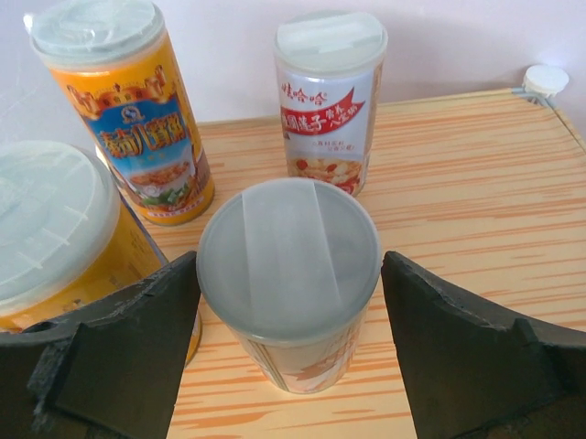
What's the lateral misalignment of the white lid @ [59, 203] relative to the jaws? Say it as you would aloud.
Seven centimetres left
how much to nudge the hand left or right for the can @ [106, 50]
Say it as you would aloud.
Nine centimetres left
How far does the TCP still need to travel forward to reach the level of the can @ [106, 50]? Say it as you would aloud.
Nine centimetres
